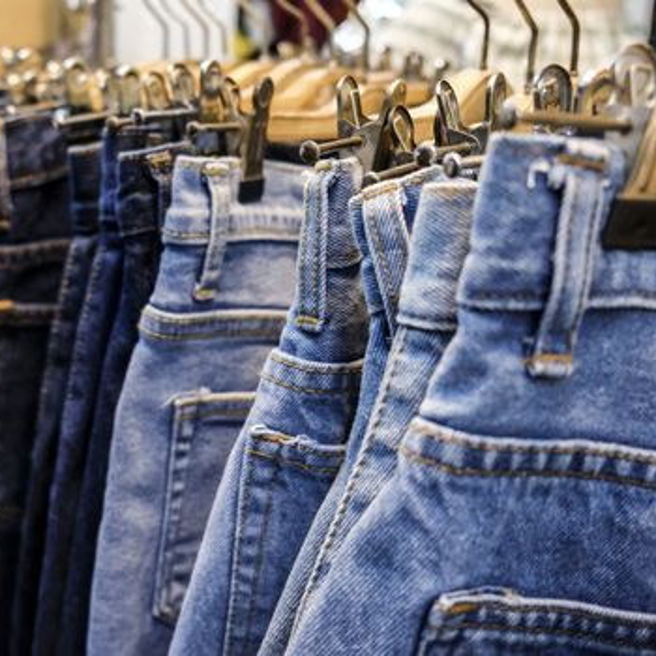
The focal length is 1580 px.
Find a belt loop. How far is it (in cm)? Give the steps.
Pixel: (570, 257)
Endpoints: (551, 377), (587, 145)
Size in the image = √((587 - 551)² + (377 - 145)²) = 235 px
Actual size ≈ 7.4 cm
Distance from the camera = focal length · actual size / size in the image = 1580 · 7.4 / 235 = 49.8 cm
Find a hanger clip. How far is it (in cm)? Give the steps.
Pixel: (255, 143)
Endpoints: (248, 201), (265, 77)
Size in the image = √((265 - 248)² + (201 - 77)²) = 125 px
Actual size ≈ 5.7 cm
Distance from the camera = focal length · actual size / size in the image = 1580 · 5.7 / 125 = 72.0 cm
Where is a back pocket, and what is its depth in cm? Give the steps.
Pixel: (193, 486)
Endpoints: (162, 621), (214, 394)
Size in the image = √((214 - 162)² + (621 - 394)²) = 233 px
Actual size ≈ 10.9 cm
Distance from the camera = focal length · actual size / size in the image = 1580 · 10.9 / 233 = 73.9 cm
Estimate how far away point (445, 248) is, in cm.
52.2
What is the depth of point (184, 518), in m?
0.744
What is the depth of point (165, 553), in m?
0.742
